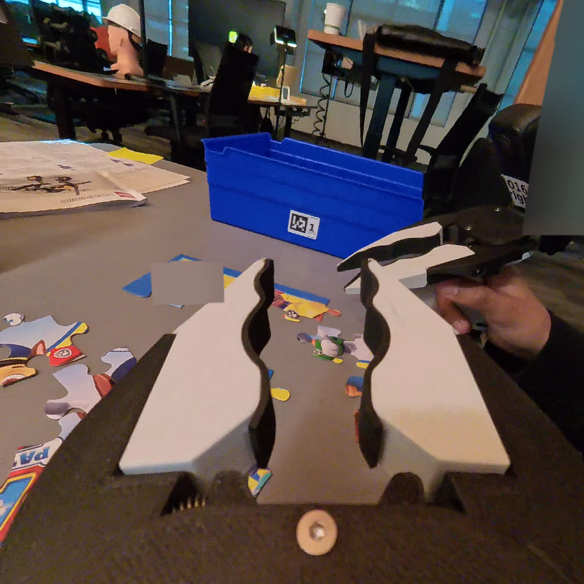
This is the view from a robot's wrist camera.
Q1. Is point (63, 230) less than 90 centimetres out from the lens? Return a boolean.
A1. true

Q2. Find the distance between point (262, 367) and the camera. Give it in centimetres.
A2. 8.4 centimetres

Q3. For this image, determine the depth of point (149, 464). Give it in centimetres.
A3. 6.5 centimetres

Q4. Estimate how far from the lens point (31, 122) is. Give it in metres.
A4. 3.850 metres

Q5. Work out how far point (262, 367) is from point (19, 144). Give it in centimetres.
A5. 76.0 centimetres

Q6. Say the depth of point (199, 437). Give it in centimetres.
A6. 6.9 centimetres

